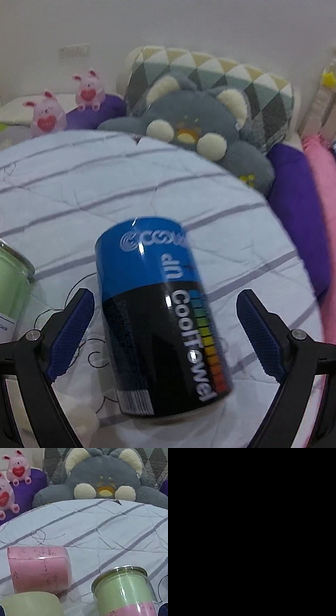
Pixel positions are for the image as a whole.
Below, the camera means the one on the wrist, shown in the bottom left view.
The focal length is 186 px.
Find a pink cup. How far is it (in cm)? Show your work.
Location: (39, 570)
Endpoints: (10, 570), (71, 570)
Size in the image = 71 − 10 = 61 px
Real size ≈ 6.9 cm
Distance = focal length × real size / size in the image = 186 × 6.9 / 61 = 21.0 cm
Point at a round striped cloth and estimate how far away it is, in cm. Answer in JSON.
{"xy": [84, 531], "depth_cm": 32.0}
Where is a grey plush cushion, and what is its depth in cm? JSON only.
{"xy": [102, 483], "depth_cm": 76.9}
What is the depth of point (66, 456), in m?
0.82
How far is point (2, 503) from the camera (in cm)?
57.2
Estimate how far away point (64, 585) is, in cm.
21.8
